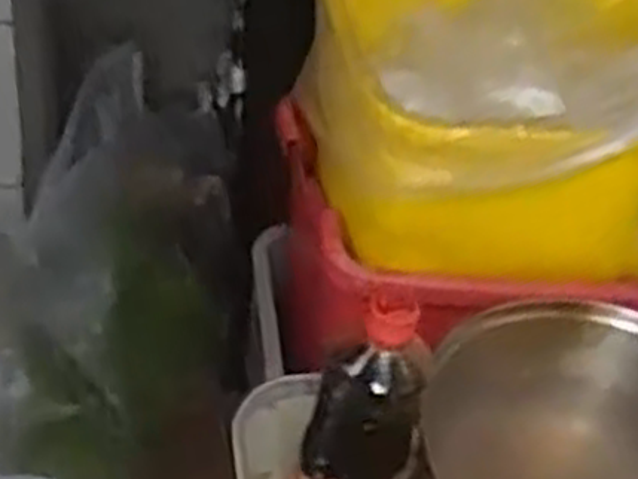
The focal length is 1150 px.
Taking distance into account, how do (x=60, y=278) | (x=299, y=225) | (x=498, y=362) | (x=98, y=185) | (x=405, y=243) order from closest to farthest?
(x=498, y=362)
(x=405, y=243)
(x=299, y=225)
(x=60, y=278)
(x=98, y=185)

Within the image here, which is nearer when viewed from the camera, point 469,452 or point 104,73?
point 469,452

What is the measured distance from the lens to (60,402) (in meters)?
1.543

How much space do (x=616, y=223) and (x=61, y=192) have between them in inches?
34.87

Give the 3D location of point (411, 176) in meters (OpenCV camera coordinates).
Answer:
(0.080, -0.055, 1.022)

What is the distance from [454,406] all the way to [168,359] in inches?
24.95

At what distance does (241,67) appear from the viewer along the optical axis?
6.371 feet

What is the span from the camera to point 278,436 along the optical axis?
1.046 meters

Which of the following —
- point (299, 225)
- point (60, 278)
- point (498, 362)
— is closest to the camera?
point (498, 362)

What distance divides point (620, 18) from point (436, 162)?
0.374 meters

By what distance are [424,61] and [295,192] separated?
8.35 inches

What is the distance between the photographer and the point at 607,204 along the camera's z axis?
106.3 centimetres

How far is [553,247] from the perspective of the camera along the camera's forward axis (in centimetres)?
110.0

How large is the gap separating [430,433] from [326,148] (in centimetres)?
33.6

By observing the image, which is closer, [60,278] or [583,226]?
[583,226]

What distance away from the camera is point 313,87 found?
3.954 feet

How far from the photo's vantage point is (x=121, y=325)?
1.584 meters

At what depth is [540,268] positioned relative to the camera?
1.129 m

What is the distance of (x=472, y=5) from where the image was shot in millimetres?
1245

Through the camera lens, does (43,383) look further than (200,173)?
No

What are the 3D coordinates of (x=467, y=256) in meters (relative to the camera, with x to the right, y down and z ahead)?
(0.142, 0.017, 1.122)

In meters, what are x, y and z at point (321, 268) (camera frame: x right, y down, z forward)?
(0.002, 0.029, 1.145)

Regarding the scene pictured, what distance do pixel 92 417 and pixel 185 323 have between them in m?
0.177
